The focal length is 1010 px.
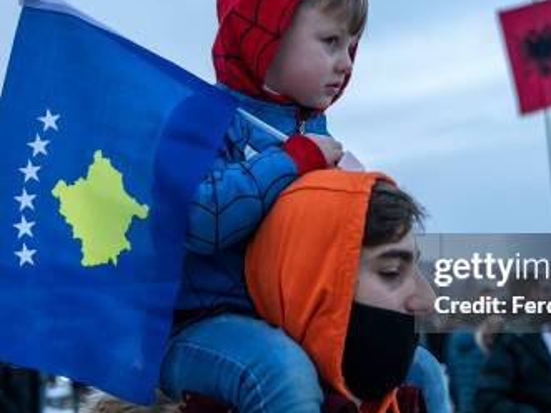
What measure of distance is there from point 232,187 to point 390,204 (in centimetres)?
31

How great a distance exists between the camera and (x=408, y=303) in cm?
197

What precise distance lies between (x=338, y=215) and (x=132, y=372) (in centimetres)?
48

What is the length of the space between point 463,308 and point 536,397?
296 centimetres

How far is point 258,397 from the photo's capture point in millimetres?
1843

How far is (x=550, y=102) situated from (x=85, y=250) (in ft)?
42.0

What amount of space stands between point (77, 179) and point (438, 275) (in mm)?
1060

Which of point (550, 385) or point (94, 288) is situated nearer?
point (94, 288)

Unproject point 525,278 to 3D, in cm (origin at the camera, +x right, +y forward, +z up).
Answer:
(73, 292, -21)

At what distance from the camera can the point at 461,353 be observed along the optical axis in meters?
10.4

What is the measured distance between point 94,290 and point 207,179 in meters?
0.31

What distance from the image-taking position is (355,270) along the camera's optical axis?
6.09 ft

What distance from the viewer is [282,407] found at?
1.83 metres

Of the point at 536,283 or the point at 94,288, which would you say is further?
the point at 536,283

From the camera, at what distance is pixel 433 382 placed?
7.42 ft

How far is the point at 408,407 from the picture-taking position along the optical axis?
2.21 meters

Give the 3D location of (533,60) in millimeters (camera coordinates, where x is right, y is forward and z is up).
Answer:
(3667, 14153, 2069)

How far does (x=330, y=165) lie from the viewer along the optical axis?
202 centimetres

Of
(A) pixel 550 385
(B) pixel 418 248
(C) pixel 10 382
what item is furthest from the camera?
(C) pixel 10 382

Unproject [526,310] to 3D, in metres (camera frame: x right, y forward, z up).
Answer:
(0.78, 3.13, -0.32)

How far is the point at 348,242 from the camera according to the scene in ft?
6.06

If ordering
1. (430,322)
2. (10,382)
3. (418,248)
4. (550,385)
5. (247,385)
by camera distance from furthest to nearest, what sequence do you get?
(10,382), (550,385), (430,322), (418,248), (247,385)
